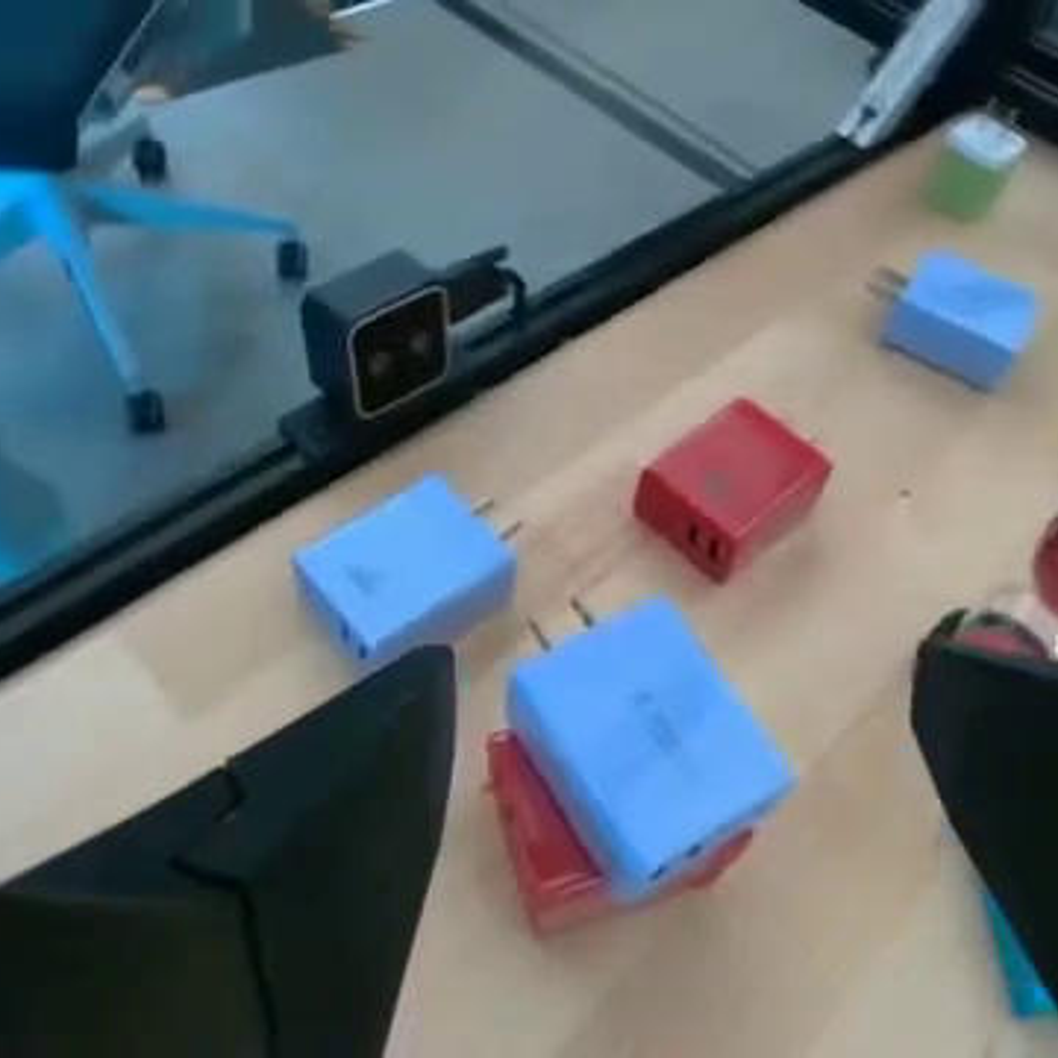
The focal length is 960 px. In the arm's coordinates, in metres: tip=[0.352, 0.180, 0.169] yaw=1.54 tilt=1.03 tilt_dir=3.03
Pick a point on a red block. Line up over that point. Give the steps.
Red block: pixel (733, 483)
Going straight down, the gripper lands at: (559, 1021)
Offset right in the image ≈ 0.053 m
Offset up in the image ≈ 0.166 m
Image right, in the arm's axes = (cos(yaw), sin(yaw)) = (cos(1.54), sin(1.54)) = (0.031, 1.000)
Image up, in the arm's axes = (-sin(yaw), cos(yaw)) = (-1.000, 0.031)
Move = offset right × image right + offset up × image up = 0.053 × (0.031, 1.000) + 0.166 × (-1.000, 0.031) = (-0.164, 0.058) m
Goal = tip + move = (0.352, 0.180) + (-0.164, 0.058) = (0.188, 0.238) m
Length of the move = √((-0.164)² + 0.058²) = 0.174 m
Lined up before the move (within 0.02 m)? 0.174 ≥ 0.02, so no
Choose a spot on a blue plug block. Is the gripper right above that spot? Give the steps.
Blue plug block: pixel (407, 577)
Going straight down, the gripper lands at: (559, 1021)
Offset right in the image ≈ -0.054 m
Offset up in the image ≈ 0.116 m
Image right, in the arm's axes = (cos(yaw), sin(yaw)) = (cos(1.54), sin(1.54)) = (0.031, 1.000)
Image up, in the arm's axes = (-sin(yaw), cos(yaw)) = (-1.000, 0.031)
Move = offset right × image right + offset up × image up = -0.054 × (0.031, 1.000) + 0.116 × (-1.000, 0.031) = (-0.118, -0.050) m
Goal = tip + move = (0.352, 0.180) + (-0.118, -0.050) = (0.234, 0.130) m
Length of the move = √((-0.118)² + (-0.050)²) = 0.128 m
Lined up (within 0.02 m)? 0.128 ≥ 0.02, so no
